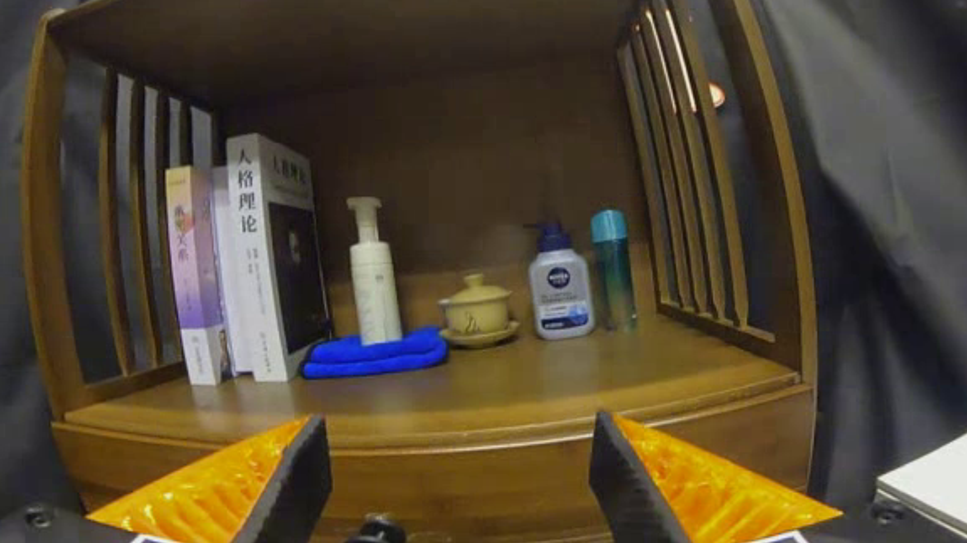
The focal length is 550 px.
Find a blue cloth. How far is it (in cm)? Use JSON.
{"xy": [340, 357], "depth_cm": 47.3}
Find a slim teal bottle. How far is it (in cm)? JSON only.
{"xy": [609, 227], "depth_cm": 55.0}
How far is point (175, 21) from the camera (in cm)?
41.2
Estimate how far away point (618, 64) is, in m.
0.650
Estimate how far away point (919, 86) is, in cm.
72.2
